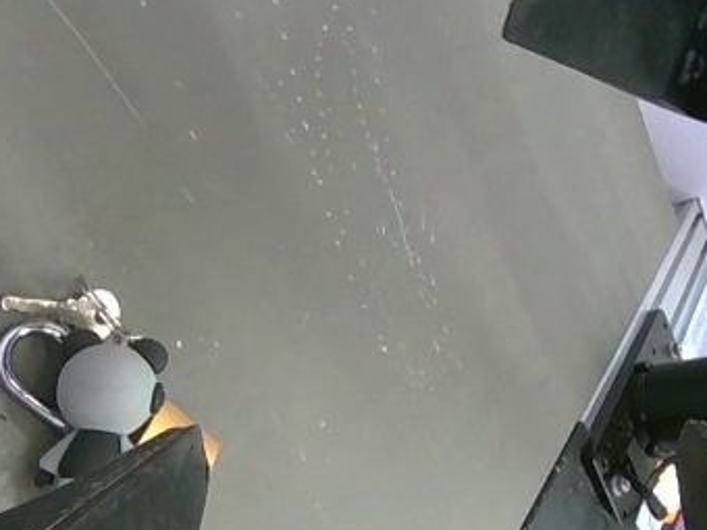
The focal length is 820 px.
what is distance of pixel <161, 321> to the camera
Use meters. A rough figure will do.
Its depth is about 0.28 meters.
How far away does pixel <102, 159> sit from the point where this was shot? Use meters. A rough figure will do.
I'd estimate 0.28 meters.
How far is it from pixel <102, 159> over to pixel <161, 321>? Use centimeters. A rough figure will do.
6 centimeters
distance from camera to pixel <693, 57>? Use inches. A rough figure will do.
Somewhere near 10 inches.
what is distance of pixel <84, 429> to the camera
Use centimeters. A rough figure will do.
Around 23 centimeters.
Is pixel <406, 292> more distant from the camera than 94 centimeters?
No.
